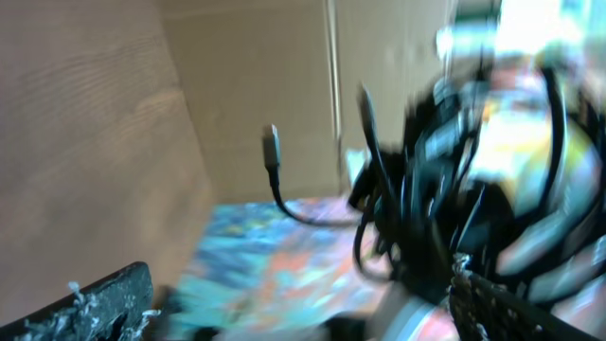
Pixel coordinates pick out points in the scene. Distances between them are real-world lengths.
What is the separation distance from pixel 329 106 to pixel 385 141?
209 millimetres

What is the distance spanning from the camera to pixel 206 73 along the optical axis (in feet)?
2.800

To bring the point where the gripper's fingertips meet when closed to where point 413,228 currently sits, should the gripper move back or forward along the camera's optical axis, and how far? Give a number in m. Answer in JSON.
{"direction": "forward", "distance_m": 0.139}

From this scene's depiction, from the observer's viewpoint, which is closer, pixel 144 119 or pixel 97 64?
pixel 97 64

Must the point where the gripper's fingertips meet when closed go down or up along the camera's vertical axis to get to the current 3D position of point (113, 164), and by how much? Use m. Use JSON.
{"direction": "up", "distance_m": 0.046}

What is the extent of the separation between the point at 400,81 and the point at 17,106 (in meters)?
0.804

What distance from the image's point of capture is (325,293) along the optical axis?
1333 mm

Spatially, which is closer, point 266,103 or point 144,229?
point 144,229

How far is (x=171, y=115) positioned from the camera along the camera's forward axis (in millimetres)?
802

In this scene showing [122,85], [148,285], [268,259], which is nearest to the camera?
[148,285]

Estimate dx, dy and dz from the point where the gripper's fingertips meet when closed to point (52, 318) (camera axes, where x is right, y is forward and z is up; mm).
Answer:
(-48, -36, 5)

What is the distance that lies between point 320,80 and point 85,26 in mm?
537

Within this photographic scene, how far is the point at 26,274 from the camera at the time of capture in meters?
0.389

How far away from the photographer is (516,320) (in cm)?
6.7

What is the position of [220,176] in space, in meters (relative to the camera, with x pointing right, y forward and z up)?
(-0.280, 1.030, -0.019)

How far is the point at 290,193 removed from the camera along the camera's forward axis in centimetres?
106.2

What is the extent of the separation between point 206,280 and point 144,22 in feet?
3.353

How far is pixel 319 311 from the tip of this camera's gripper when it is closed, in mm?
1446

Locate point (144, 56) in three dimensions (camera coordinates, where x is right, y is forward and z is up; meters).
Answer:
(-0.362, 0.694, 0.260)

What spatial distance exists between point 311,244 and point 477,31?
0.871 m

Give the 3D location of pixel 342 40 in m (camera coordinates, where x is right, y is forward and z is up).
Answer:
(0.100, 0.802, 0.341)

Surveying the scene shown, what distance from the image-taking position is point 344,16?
0.773 m

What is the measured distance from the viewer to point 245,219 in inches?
45.02

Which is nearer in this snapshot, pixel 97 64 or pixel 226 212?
pixel 97 64

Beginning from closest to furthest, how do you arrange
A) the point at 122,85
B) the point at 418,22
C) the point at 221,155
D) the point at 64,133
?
the point at 64,133 < the point at 122,85 < the point at 418,22 < the point at 221,155

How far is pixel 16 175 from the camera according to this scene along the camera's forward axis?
0.387 metres

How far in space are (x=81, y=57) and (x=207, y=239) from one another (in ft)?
2.713
